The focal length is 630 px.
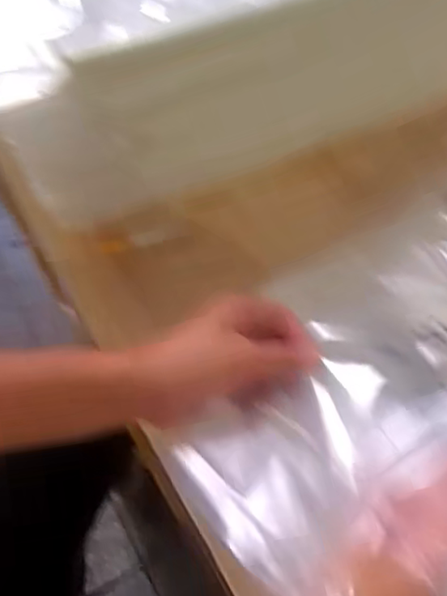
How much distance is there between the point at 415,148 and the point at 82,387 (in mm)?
507

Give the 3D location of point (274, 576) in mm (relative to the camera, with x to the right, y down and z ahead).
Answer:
(25, 138, 331)

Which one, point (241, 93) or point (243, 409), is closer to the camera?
point (243, 409)

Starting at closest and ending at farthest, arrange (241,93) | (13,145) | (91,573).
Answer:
(13,145)
(241,93)
(91,573)

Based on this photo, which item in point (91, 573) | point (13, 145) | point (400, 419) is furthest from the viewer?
point (91, 573)

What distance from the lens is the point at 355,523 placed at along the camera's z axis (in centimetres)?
35.1

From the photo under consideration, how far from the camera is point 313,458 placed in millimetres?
393

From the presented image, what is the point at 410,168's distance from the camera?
74.1 cm

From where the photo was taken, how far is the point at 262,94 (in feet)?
1.722

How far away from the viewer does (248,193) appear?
58.9 cm

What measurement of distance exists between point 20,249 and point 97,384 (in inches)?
43.27

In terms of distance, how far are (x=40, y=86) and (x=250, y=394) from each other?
0.817ft

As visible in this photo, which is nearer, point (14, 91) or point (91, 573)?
point (14, 91)

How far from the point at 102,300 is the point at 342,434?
0.294m

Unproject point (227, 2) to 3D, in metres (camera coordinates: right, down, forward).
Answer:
(0.004, -0.237, 0.490)

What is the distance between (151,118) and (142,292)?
0.192 m

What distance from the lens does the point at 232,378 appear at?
1.333 ft

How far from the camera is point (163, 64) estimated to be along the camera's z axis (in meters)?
0.450

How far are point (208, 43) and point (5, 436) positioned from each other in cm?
30.9

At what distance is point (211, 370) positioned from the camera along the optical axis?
0.405 m

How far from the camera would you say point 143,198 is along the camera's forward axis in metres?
0.525

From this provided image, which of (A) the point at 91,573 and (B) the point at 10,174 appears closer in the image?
(B) the point at 10,174

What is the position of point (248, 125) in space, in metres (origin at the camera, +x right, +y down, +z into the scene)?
(0.022, -0.154, 0.557)
